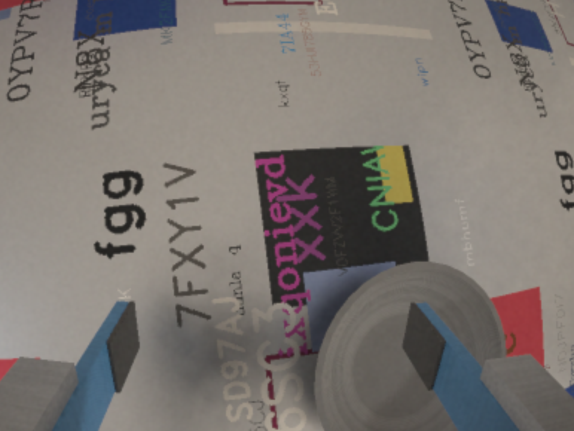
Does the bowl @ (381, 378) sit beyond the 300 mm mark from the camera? No
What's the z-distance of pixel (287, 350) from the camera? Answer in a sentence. From the lens, pixel (287, 350) is about 175 mm away.
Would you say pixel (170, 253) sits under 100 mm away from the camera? No
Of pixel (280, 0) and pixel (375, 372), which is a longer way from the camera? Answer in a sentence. Between pixel (280, 0) and pixel (375, 372), the one lying at greater depth is pixel (280, 0).
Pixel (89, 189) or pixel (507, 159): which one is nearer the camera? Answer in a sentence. Between pixel (89, 189) and pixel (507, 159), the one that comes first in depth is pixel (89, 189).
